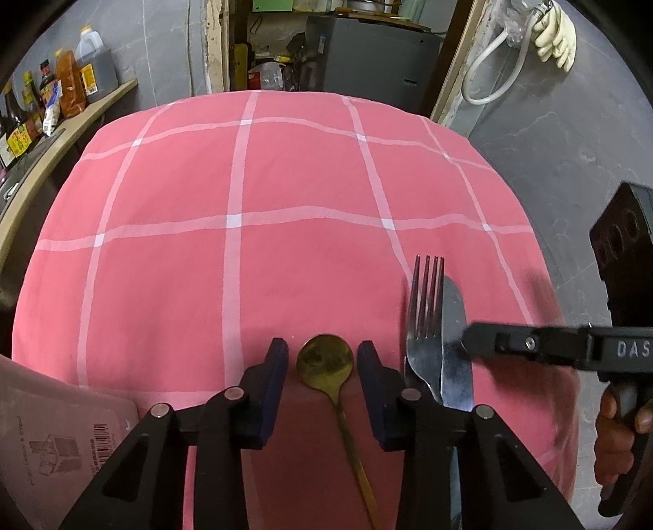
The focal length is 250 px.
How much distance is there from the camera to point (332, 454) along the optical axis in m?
0.099

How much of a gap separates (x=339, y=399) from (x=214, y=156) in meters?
0.181

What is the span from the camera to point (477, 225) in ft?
0.601

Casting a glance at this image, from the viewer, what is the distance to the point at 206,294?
4.90 inches

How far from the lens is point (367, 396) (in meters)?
0.094

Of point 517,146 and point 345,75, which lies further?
point 345,75

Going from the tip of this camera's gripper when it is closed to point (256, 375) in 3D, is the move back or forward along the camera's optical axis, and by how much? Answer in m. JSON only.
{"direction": "back", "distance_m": 0.038}

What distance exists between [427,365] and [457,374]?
21 mm

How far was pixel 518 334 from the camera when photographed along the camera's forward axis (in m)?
0.095

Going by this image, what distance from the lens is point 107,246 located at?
122 millimetres

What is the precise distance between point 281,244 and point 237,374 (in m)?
0.076

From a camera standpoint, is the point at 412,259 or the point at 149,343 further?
the point at 412,259

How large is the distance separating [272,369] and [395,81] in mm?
1192

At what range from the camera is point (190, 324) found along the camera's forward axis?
0.116 metres

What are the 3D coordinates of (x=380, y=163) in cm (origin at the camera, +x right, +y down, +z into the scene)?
(4.9, -10.4, 19.4)

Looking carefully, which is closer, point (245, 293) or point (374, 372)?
point (374, 372)

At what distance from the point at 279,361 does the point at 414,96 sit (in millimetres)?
1254

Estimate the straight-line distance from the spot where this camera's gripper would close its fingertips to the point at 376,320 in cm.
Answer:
3.3

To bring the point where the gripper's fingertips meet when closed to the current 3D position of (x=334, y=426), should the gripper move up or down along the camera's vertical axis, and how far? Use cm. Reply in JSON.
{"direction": "down", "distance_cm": 3.3}

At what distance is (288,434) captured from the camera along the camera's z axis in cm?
10.1

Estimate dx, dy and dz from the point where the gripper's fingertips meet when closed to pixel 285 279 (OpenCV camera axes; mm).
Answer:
(-20, -37, 5)

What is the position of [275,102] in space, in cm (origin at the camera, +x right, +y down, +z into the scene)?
(-4.7, -18.4, 20.1)

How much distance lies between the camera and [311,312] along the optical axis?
0.425 ft

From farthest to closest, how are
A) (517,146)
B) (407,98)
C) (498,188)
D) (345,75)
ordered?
(407,98) → (345,75) → (517,146) → (498,188)

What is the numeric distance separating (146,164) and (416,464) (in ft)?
0.788

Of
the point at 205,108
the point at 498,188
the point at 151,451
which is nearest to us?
the point at 151,451

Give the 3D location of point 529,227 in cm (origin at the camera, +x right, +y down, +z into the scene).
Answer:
(23.1, -6.4, 20.5)
